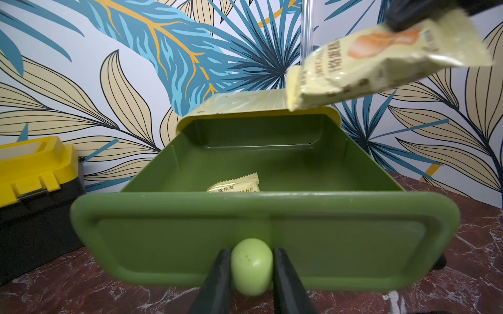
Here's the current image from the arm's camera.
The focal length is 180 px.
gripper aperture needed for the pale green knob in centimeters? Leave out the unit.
1.9
